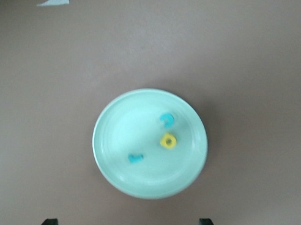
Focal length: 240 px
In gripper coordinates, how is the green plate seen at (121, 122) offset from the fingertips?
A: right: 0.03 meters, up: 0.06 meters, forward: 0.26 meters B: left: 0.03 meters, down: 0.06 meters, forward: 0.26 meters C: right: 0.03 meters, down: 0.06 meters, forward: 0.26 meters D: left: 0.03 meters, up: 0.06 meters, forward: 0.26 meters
D
